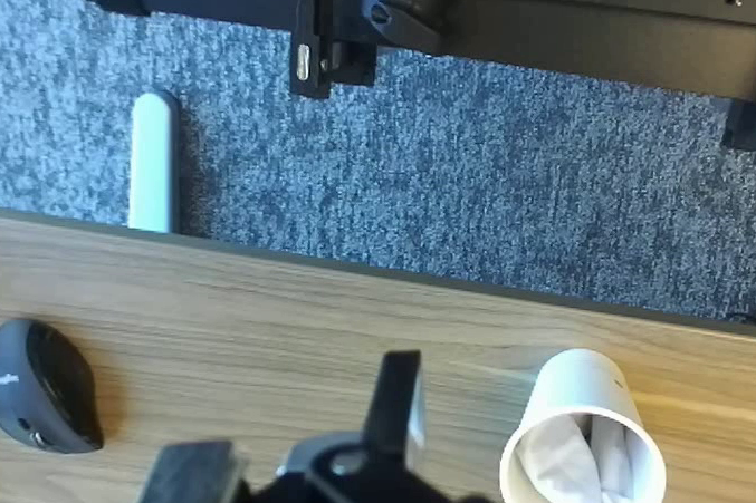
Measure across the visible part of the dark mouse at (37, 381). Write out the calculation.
True span ≈ 9.1 cm
Edges: (28, 319), (48, 449)
Apparent span = √((48 - 28)² + (449 - 319)²) = 132 px
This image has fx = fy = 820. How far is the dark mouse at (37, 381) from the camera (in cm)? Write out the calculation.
Distance = focal length · true span / apparent span = 820 · 9.1 / 132 = 56.5 cm
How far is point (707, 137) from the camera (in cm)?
118.8
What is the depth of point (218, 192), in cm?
130.2
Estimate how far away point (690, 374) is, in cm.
53.0
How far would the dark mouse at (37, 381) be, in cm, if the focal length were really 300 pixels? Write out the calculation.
Distance = focal length · true span / apparent span = 300 · 9.1 / 132 = 20.7 cm
